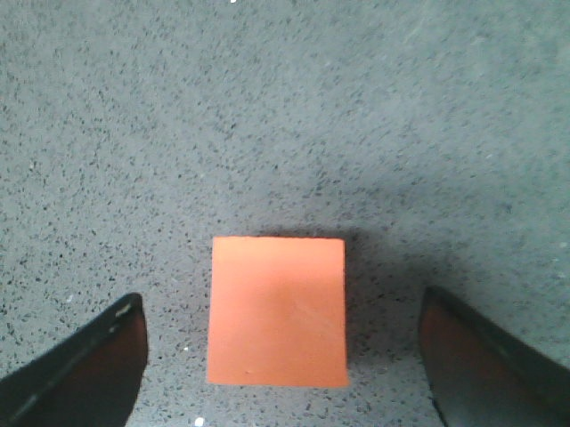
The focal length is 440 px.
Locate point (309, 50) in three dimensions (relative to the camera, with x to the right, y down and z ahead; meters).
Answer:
(0.019, -0.105, 0.301)

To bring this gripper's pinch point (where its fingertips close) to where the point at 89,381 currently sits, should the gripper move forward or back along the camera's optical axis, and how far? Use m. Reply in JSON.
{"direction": "back", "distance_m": 0.034}

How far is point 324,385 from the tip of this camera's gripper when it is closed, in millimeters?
78

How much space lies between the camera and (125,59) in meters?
0.296

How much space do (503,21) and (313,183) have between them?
183mm

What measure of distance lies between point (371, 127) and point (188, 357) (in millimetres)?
177

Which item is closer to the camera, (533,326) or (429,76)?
(533,326)

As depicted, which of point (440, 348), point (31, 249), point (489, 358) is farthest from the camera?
point (31, 249)

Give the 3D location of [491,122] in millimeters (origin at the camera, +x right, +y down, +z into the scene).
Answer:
(135, -52, 286)

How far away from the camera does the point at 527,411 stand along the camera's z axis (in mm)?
69

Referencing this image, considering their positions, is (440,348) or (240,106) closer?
(440,348)

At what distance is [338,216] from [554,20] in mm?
215

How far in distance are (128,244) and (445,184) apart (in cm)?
19.5

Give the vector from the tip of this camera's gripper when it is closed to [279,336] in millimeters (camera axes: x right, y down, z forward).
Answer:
(-4, 25, 69)

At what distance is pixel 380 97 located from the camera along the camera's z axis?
0.291 m

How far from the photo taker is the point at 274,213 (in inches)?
10.44

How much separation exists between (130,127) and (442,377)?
240 mm

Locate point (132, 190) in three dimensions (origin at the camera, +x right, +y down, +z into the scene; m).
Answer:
(-0.091, -0.008, 0.268)

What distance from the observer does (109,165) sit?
273 mm

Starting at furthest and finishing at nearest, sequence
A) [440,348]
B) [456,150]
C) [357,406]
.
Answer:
[456,150]
[357,406]
[440,348]

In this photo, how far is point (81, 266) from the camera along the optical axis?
0.830 ft

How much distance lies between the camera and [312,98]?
0.290 m

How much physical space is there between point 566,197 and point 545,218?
2.1 cm

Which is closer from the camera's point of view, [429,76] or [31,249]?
[31,249]

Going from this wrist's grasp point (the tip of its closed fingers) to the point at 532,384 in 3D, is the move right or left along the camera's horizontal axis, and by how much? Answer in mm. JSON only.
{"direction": "right", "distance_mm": 37}

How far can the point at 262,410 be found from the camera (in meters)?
0.232

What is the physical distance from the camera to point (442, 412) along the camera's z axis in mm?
103
